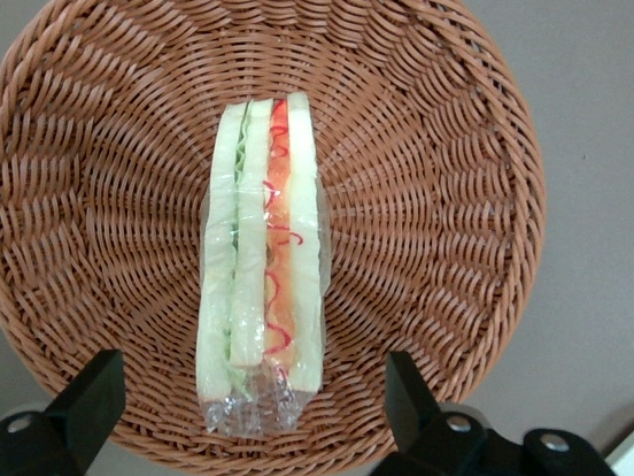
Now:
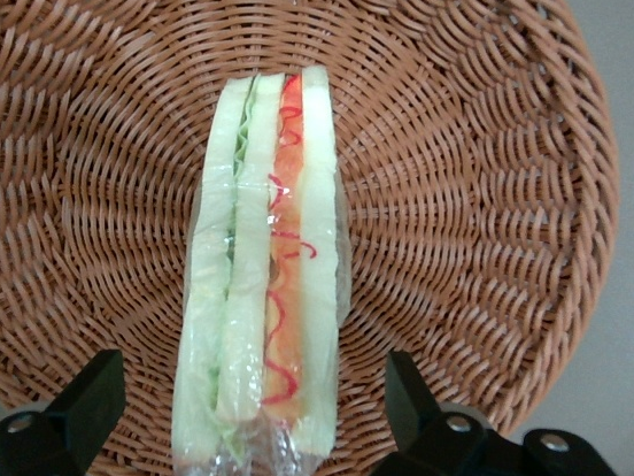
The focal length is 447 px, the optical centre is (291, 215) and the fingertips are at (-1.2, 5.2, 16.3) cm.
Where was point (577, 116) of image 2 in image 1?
[506, 127]
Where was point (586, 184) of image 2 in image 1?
[518, 181]
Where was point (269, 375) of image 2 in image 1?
[269, 332]
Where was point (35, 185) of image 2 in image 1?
[64, 198]
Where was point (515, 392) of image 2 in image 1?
[473, 356]
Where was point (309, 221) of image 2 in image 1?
[296, 216]
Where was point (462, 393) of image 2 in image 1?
[432, 362]
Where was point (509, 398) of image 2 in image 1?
[469, 361]
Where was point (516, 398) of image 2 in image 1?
[474, 360]
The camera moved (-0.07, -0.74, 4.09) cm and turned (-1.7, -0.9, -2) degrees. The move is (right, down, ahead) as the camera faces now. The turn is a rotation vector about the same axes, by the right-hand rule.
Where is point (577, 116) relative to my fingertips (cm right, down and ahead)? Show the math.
In image 1: (506, 127)
Lens distortion: small
Corrected for the turn = (506, 127) rotated by (1.7, 0.9, 2) degrees = (519, 120)
Disparity in x = 519 - 577 = -58 px
Pixels from centre = 519 - 291 = 228 px
Depth = (focal length * move right - pixels from centre * move ahead) / disparity = (447 * (-0.07) - 228 * 4.09) / (-58) = (-31.29 - 932.52) / (-58) = -963.81 / (-58) = 16.6 cm
Right of the camera = (x - centre x) * depth / focal length = (577 - 291) * 16.6 / 447 = 10.6 cm
Down from the camera = (y - centre y) * depth / focal length = (116 - 215) * 16.6 / 447 = -3.7 cm
From the fingertips = (right, down, depth) - fingertips = (10.6, -3.7, 16.6) - (-1.2, 5.2, 16.3) = (11.8, -8.9, 0.3) cm
Would closing now pinch that exact spot? no
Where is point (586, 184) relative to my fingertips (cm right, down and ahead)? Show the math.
In image 1: (518, 181)
Lens distortion: small
Corrected for the turn = (518, 181) rotated by (1.7, 0.9, 2) degrees = (529, 175)
Disparity in x = 529 - 586 = -57 px
Pixels from centre = 529 - 291 = 238 px
Depth = (focal length * move right - pixels from centre * move ahead) / disparity = (447 * (-0.07) - 238 * 4.09) / (-57) = (-31.29 - 973.42) / (-57) = -1004.71 / (-57) = 17.6 cm
Right of the camera: about 11.8 cm
Down from the camera: about -1.2 cm
From the fingertips = (right, down, depth) - fingertips = (11.8, -1.2, 17.6) - (-1.2, 5.2, 16.3) = (13.0, -6.4, 1.3) cm
Would closing now pinch that exact spot? no
